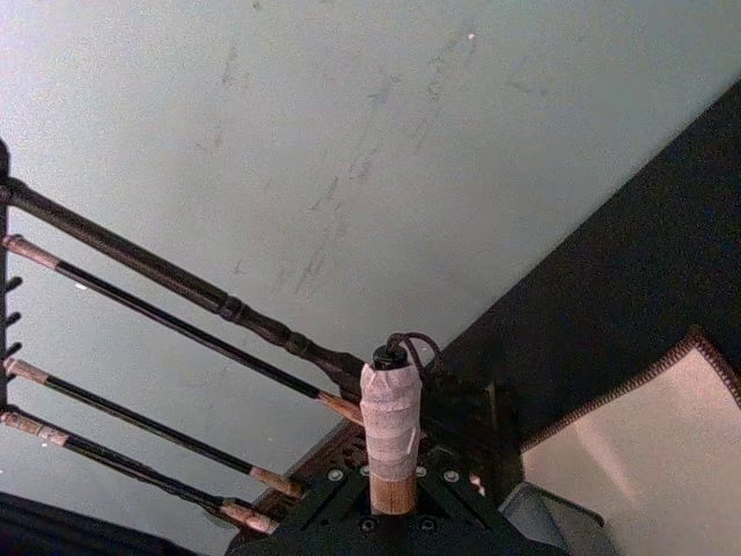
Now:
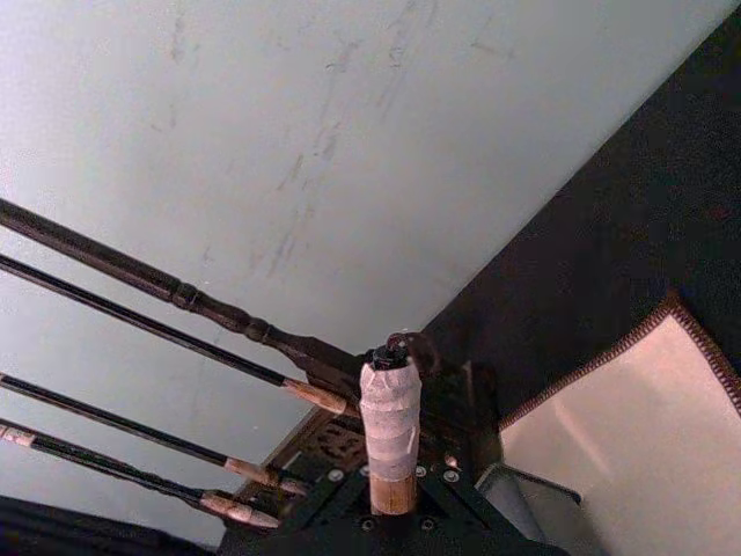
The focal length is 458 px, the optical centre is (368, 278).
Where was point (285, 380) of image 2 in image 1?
[319, 393]
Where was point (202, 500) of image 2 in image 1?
[222, 508]
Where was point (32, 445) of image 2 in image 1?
[65, 444]
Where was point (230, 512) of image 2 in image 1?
[249, 521]
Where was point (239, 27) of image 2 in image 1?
[288, 58]
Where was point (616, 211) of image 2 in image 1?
[641, 245]
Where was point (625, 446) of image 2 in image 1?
[649, 472]
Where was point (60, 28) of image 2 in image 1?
[123, 54]
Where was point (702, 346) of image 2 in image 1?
[726, 380]
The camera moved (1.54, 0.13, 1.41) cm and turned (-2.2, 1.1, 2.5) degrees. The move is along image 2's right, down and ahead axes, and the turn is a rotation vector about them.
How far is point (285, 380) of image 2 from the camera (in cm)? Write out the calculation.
Match in image 1: (319, 393)
Lens distortion: small
Without the rotation = (319, 393) rotated by (2.2, -1.1, -2.5) degrees = (315, 377)
Disparity in x = 315 - 285 = 30 px
Pixels from centre = 315 - 368 = -53 px
Depth = (focal length * move right - pixels from centre * move ahead) / disparity = (458 * 1.54 - (-53) * 1.41) / 30 = (705.32 - (-74.73)) / 30 = 780.05 / 30 = 26.0 cm
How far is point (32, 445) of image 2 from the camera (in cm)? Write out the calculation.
Match in image 1: (65, 444)
Lens distortion: small
Without the rotation = (65, 444) rotated by (2.2, -1.1, -2.5) degrees = (64, 439)
Disparity in x = 64 - 32 = 32 px
Pixels from centre = 64 - 368 = -304 px
Depth = (focal length * move right - pixels from centre * move ahead) / disparity = (458 * 1.54 - (-304) * 1.41) / 32 = (705.32 - (-428.64)) / 32 = 1133.96 / 32 = 35.4 cm
